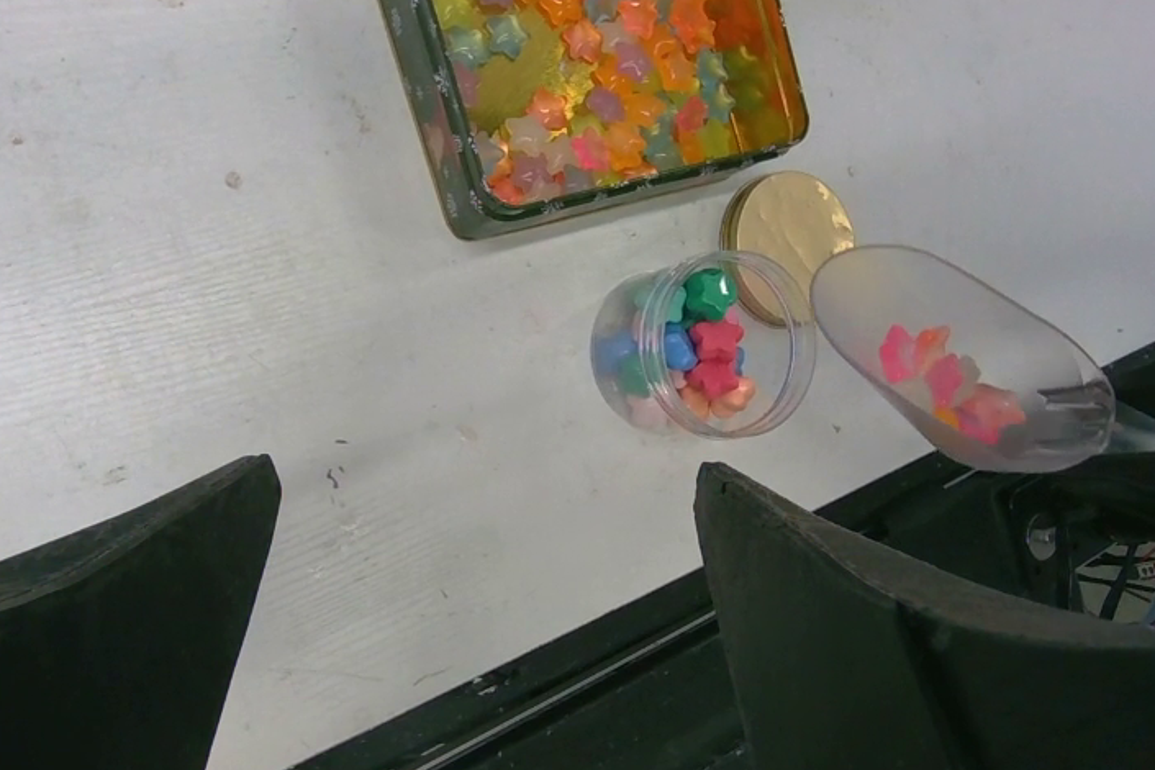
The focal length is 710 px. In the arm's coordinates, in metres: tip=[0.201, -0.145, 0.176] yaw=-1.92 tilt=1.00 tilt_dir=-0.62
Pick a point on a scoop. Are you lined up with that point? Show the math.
Scoop: at (988, 377)
Where the gripper would land, going straight down: (353, 453)
Offset right in the picture ≈ 0.201 m
Offset up in the picture ≈ 0.030 m
Picture right, in the arm's axes = (cos(yaw), sin(yaw)) = (cos(-1.92), sin(-1.92)) = (-0.342, -0.940)
Picture up, in the arm's axes = (-sin(yaw), cos(yaw)) = (0.940, -0.342)
Move = offset right * picture right + offset up * picture up = 0.201 * (-0.342, -0.940) + 0.030 * (0.940, -0.342) = (-0.041, -0.199) m
Target = tip + move = (0.201, -0.145) + (-0.041, -0.199) = (0.160, -0.344) m
Distance to move = sqrt((-0.041)^2 + (-0.199)^2) = 0.203 m
Lined up (within 0.02 m)? 0.203 >= 0.02, so no
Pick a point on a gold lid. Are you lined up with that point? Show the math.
Gold lid: at (785, 217)
Where the gripper would land, going straight down: (353, 453)
Offset right in the picture ≈ 0.224 m
Offset up in the picture ≈ 0.125 m
Picture right, in the arm's axes = (cos(yaw), sin(yaw)) = (cos(-1.92), sin(-1.92)) = (-0.342, -0.940)
Picture up, in the arm's axes = (-sin(yaw), cos(yaw)) = (0.940, -0.342)
Move = offset right * picture right + offset up * picture up = 0.224 * (-0.342, -0.940) + 0.125 * (0.940, -0.342) = (0.041, -0.253) m
Target = tip + move = (0.201, -0.145) + (0.041, -0.253) = (0.242, -0.398) m
Distance to move = sqrt(0.041^2 + (-0.253)^2) = 0.256 m
Lined up (within 0.02 m)? 0.256 >= 0.02, so no
